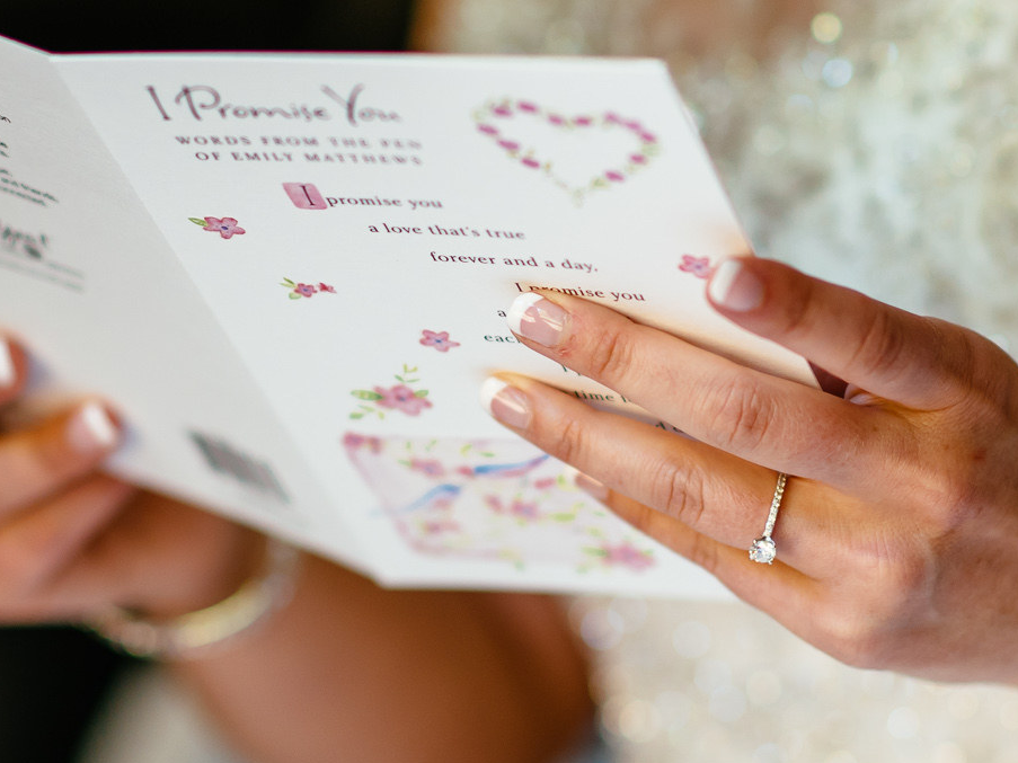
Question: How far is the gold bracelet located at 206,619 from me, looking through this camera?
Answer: In camera coordinates, the gold bracelet located at 206,619 has a depth of 0.691 m.

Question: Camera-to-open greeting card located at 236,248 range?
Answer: The depth of the open greeting card located at 236,248 is 0.481 m.

